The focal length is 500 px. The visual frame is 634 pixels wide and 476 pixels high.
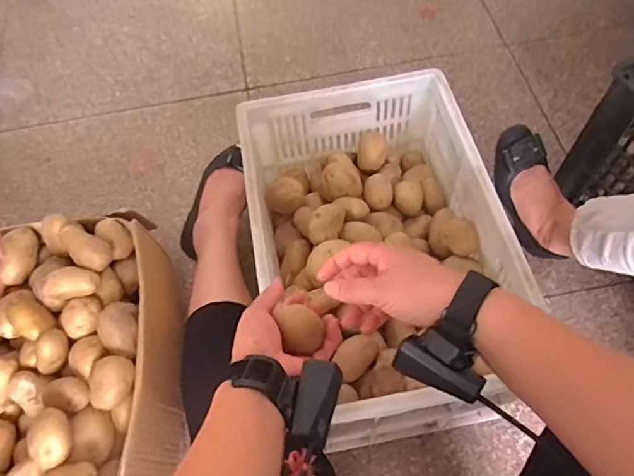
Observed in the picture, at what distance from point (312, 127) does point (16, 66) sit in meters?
0.899

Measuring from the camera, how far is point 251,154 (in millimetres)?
702

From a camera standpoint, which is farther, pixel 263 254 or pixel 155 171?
pixel 155 171

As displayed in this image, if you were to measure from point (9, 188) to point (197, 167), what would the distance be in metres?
0.402

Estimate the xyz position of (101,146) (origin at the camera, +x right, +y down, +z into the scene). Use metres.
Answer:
(-0.471, -0.200, 1.100)

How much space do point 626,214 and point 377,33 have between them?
0.796 m

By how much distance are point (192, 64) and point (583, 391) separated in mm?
1115

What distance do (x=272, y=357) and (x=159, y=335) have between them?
0.299 m

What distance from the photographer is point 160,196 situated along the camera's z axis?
1025 millimetres

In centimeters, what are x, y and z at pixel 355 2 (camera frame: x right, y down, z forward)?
(10.2, -62.5, 133.9)

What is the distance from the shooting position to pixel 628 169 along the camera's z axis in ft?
2.654

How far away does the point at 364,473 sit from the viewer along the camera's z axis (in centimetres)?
74.6

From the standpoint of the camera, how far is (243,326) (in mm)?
472

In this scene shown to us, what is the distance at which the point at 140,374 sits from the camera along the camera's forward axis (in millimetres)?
637

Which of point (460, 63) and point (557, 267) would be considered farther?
point (460, 63)

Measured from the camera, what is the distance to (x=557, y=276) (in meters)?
0.888

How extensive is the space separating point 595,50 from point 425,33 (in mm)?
387

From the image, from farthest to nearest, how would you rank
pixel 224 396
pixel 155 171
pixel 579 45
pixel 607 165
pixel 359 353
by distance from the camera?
pixel 579 45, pixel 155 171, pixel 607 165, pixel 359 353, pixel 224 396

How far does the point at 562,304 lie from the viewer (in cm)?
86.1

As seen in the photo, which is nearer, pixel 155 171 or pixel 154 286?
pixel 154 286

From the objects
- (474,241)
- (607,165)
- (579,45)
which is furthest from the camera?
(579,45)

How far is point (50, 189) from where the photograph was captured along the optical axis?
1.056 m

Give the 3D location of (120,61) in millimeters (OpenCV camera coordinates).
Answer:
(-482, -432, 1234)
